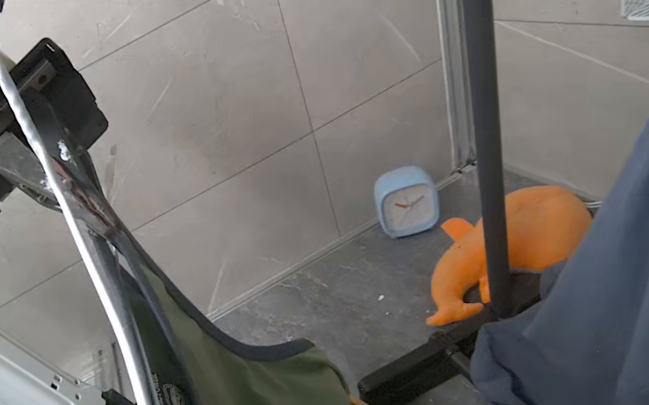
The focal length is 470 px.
Question: How far is pixel (473,101) from where the picture was taken?
A: 81.3 centimeters B: 49.4 centimeters C: 30.0 centimeters D: 134.0 centimeters
Answer: B

Question: From the camera, how far is pixel (537,28)?
A: 230.1 centimeters B: 80.1 centimeters C: 135.7 centimeters D: 390.0 centimeters
Answer: B

Question: For the log: distance between pixel (376,298) and pixel (3,249)?
A: 125.1 centimeters B: 86.0 centimeters C: 59.2 centimeters D: 40.7 centimeters
Answer: C

Question: Please tell me the depth of pixel (423,126) as seen from the camera.
A: 46.4 centimeters B: 96.2 centimeters
Answer: B

Question: Looking at this photo, what's the depth of pixel (376,298)?
A: 35.8 centimeters B: 73.6 centimeters
Answer: B

